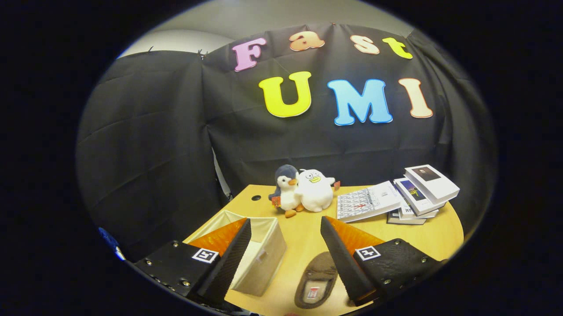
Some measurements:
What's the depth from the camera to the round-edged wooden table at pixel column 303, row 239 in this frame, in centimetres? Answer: 44.0
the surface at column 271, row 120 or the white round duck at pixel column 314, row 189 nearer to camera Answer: white round duck at pixel column 314, row 189
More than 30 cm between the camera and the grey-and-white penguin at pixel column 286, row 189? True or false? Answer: true
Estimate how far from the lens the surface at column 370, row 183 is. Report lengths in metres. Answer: 0.802
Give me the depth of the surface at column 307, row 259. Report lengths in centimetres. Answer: 35.0
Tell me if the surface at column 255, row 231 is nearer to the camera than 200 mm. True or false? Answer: false
